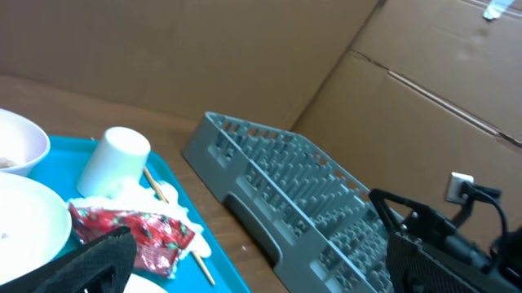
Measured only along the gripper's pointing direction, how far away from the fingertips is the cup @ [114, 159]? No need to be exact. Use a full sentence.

Counting only the direction the gripper points, the cup @ [114, 159] is ahead of the jaw tips by 207 millimetres.

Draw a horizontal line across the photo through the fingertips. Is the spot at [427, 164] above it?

Yes.

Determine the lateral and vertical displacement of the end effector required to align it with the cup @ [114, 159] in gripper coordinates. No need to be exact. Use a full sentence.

The sideways and vertical offset from the gripper's axis to the cup @ [114, 159] is 177 millimetres left and 80 millimetres down.

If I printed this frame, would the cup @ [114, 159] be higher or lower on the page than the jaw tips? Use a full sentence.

In the frame, the cup @ [114, 159] appears higher than the jaw tips.

